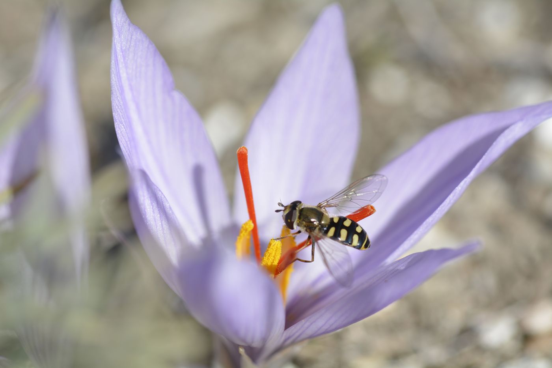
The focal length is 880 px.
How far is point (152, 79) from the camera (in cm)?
8.7
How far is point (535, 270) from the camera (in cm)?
11.9
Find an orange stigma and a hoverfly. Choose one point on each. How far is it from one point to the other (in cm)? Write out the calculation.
Orange stigma: at (248, 198), depth ≈ 8.8 cm
Hoverfly: at (335, 224), depth ≈ 8.9 cm
Offset across the image ≈ 0.9 cm
Depth offset = 8.9 - 8.8 = 0.1 cm
Total distance = √(offset across the image² + depth offset²) = √(0.9² + 0.1²) = 0.9 cm
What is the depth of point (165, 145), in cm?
9.1
